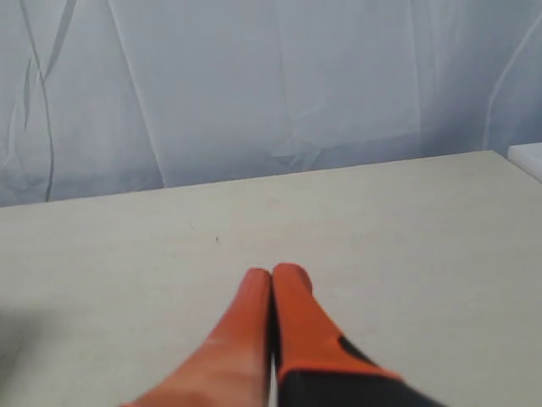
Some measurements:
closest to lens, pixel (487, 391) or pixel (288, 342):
Pixel (288, 342)
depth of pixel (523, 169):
0.602 m
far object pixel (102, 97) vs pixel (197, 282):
Pixel (102, 97)
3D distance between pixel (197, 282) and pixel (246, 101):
0.352 m
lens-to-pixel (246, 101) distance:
0.704 m
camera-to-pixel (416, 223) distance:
0.507 m
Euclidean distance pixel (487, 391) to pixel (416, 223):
0.228 m
